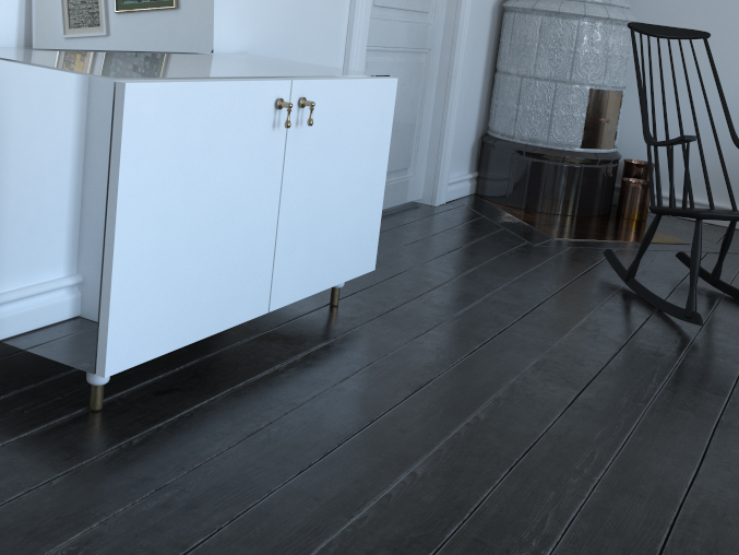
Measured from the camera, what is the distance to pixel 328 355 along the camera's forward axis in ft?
8.64

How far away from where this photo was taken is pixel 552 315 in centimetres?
322

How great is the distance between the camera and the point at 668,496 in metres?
2.06

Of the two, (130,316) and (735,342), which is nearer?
(130,316)

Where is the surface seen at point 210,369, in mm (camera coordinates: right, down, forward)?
(-397, 227, 2450)

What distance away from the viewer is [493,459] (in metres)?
2.14

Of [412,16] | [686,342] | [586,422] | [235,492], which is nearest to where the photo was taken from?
[235,492]

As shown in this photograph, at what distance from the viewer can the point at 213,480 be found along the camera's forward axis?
1924 millimetres

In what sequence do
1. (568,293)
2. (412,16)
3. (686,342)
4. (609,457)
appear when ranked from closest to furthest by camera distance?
(609,457), (686,342), (568,293), (412,16)

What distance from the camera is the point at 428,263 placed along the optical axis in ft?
12.1

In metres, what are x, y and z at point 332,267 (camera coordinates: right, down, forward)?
(-0.11, -0.03, 2.80)

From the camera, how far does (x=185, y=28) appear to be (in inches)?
109

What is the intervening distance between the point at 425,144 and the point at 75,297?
9.50ft

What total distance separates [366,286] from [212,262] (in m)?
1.10

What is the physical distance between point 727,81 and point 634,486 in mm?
3554

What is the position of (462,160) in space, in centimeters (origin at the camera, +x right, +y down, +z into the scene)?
(49, -62, 504)

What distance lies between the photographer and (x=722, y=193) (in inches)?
203

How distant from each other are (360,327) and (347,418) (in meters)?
0.65

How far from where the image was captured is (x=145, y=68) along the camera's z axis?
5459 mm

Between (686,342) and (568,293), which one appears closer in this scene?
(686,342)

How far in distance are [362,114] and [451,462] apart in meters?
1.10

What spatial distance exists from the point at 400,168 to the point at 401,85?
16.0 inches

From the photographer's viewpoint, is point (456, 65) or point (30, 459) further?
point (456, 65)
